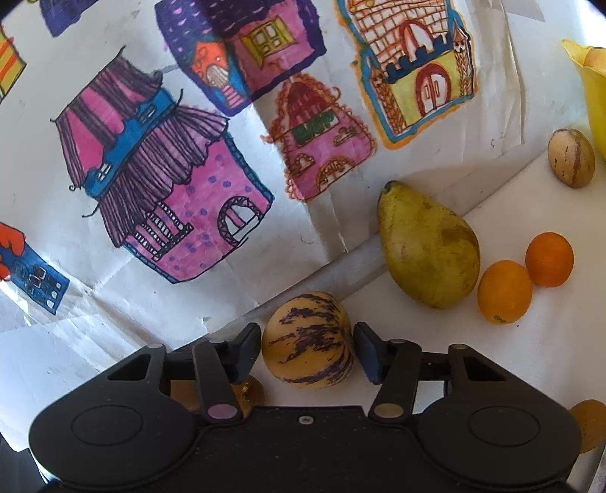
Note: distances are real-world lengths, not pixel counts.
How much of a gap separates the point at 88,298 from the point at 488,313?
8.58 inches

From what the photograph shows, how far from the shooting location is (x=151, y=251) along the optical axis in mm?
125

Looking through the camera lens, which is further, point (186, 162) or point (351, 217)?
point (351, 217)

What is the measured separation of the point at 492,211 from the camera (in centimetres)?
17.4

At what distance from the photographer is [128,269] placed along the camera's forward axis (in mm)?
125

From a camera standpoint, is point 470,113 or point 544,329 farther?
point 470,113

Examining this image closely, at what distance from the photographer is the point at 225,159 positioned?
0.112 m

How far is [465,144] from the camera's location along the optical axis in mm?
147

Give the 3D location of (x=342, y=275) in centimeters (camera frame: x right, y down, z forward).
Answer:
(2.3, 0.9, 17.6)

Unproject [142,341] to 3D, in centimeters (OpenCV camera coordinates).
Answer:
(-10.2, 4.9, 15.0)

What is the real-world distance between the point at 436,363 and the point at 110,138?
146 mm

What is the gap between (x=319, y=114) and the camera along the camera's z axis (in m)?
0.112

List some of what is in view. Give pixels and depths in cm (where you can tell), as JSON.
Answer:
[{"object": "yellow bowl", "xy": [591, 94]}, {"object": "smaller striped fruit", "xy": [571, 157]}, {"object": "striped melon", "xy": [308, 339], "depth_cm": 11.4}, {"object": "yellow-green pear", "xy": [430, 247], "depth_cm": 12.7}]

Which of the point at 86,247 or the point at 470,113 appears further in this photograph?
the point at 470,113

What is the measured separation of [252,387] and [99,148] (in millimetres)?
153

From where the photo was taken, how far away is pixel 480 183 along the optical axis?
0.566 feet

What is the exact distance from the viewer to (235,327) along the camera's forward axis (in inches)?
6.59

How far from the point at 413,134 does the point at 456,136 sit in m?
0.036
